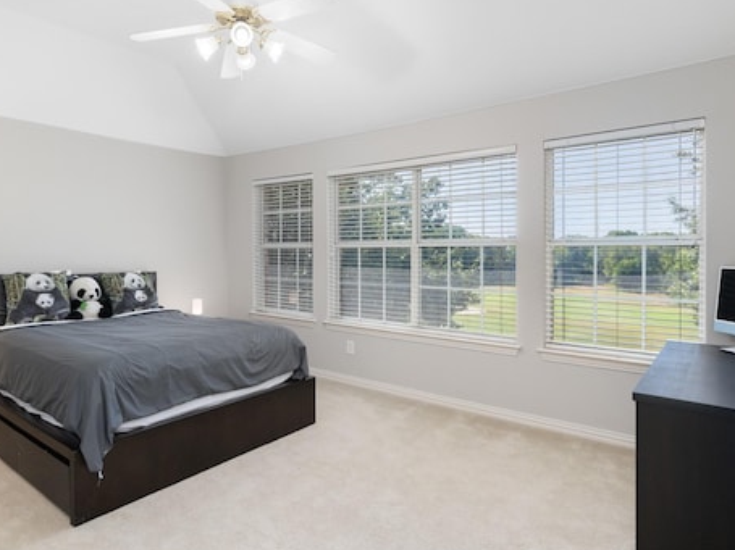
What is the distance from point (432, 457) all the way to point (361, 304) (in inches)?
77.2

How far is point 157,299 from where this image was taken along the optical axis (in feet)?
15.0

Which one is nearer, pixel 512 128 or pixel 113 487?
pixel 113 487

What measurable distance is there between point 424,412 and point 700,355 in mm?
1882

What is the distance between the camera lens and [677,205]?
3.31m

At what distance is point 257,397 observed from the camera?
10.2 ft

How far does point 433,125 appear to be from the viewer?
13.6 feet

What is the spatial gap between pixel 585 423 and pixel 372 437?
146 cm

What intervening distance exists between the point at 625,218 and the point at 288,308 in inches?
129

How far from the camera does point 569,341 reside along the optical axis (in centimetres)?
372

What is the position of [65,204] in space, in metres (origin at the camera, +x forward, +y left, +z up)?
(4.18, 2.76, 0.65)

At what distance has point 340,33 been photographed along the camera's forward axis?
3.49 metres

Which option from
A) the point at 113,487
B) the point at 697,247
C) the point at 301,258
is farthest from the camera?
the point at 301,258

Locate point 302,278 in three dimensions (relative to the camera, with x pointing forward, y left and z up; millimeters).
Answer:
(5193, 706, -29)

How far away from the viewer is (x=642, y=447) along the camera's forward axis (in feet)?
6.76

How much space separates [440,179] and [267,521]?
9.75ft

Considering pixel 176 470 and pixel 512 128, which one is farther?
pixel 512 128

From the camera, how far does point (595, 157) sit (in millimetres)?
3551

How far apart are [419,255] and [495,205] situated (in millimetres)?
790

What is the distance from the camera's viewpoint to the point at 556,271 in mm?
3747

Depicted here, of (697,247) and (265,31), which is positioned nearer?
(265,31)

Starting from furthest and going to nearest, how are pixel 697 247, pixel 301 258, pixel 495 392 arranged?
pixel 301 258 > pixel 495 392 > pixel 697 247

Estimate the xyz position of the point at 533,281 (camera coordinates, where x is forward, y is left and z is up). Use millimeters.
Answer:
(3768, -1198, -40)
